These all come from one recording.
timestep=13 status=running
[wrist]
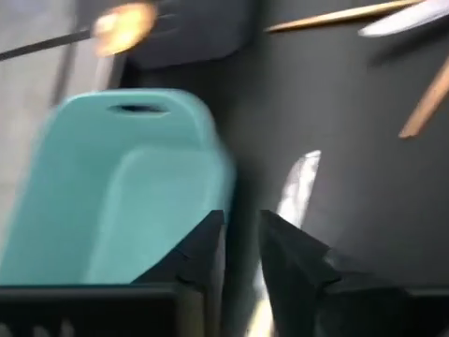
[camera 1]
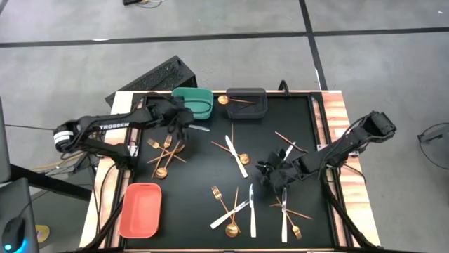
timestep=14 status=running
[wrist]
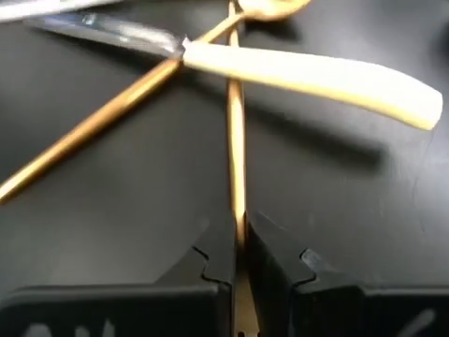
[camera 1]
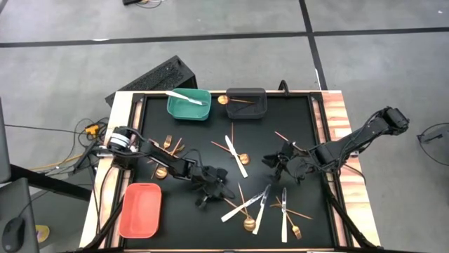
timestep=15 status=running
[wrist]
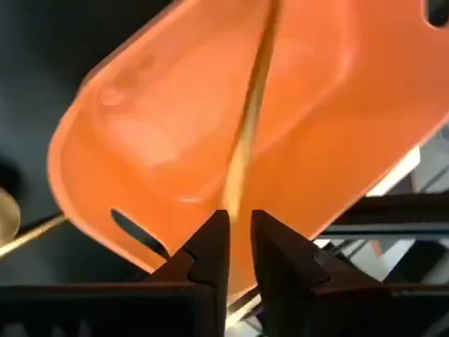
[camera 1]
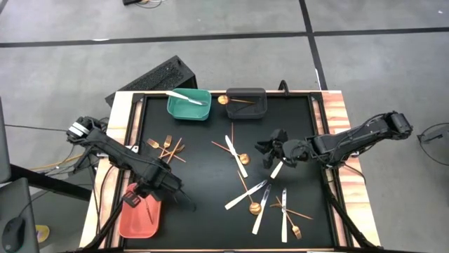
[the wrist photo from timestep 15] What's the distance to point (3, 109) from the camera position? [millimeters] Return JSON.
{"value_mm": 145}
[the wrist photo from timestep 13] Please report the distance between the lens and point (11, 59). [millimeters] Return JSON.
{"value_mm": 1992}
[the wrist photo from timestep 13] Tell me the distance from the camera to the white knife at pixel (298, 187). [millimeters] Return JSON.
{"value_mm": 219}
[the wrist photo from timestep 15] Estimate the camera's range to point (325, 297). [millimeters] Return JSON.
{"value_mm": 51}
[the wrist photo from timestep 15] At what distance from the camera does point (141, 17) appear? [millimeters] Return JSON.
{"value_mm": 156}
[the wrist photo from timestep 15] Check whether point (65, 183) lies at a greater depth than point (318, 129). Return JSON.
{"value": false}
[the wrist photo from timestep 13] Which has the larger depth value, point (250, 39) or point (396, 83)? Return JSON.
{"value": "point (250, 39)"}
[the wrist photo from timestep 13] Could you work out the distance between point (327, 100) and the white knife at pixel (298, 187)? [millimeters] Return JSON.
{"value_mm": 69}
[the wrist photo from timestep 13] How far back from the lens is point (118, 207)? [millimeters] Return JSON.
{"value_mm": 264}
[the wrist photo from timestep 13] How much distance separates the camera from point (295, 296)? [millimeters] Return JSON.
{"value_mm": 70}
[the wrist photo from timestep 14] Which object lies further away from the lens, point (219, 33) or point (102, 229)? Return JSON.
{"value": "point (219, 33)"}
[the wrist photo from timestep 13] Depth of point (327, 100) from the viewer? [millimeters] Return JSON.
{"value_mm": 228}
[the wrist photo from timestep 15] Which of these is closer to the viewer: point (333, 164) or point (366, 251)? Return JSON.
{"value": "point (333, 164)"}
